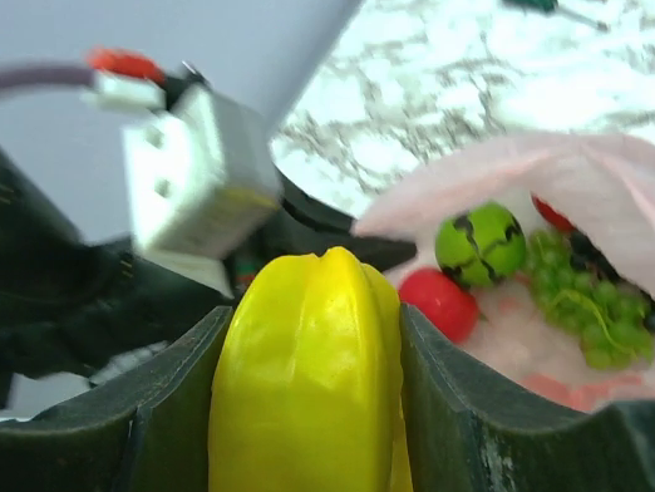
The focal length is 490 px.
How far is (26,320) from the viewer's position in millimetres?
200

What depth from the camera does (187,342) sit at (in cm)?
11.2

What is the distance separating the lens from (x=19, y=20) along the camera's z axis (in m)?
0.550

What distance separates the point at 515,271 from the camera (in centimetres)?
46.1

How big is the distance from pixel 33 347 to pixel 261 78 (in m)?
0.643

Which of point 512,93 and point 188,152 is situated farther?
point 512,93

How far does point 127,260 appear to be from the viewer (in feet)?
0.732

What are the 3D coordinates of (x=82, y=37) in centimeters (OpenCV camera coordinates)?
(-29.5, -25.1, 59.6)

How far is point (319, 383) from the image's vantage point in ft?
0.340

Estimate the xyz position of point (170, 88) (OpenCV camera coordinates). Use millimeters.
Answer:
(-51, -51, 161)

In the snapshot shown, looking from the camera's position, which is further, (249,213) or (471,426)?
(249,213)

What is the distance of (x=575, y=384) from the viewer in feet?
1.317

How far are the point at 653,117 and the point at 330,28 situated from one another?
1.805 ft

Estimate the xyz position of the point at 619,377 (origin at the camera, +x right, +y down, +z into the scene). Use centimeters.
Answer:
(23.4, 10.5, 38.5)

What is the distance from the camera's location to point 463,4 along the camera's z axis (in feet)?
2.214

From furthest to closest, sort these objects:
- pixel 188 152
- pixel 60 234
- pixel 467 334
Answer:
pixel 467 334, pixel 60 234, pixel 188 152

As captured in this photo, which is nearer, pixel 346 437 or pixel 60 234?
pixel 346 437

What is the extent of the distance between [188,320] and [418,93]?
0.512m

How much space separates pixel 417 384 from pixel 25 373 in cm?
20.9

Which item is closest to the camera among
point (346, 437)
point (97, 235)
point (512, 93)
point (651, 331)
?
point (346, 437)

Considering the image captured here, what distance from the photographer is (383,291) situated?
0.133 meters

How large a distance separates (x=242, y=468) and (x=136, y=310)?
0.141 m

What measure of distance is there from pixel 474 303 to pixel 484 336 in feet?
0.126
